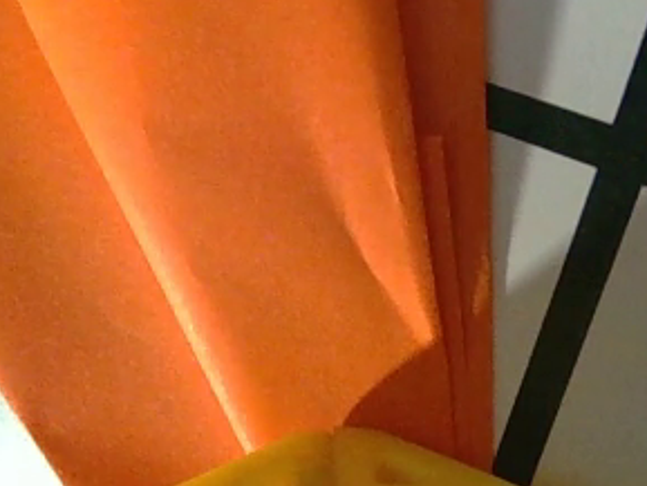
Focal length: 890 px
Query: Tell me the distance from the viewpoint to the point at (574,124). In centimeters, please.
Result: 7.6 cm
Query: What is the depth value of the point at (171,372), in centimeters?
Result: 10.5 cm
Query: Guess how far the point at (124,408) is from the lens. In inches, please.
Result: 4.3 in
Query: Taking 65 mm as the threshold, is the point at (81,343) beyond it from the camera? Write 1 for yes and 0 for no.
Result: 1
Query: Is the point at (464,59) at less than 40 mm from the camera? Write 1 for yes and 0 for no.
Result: 0
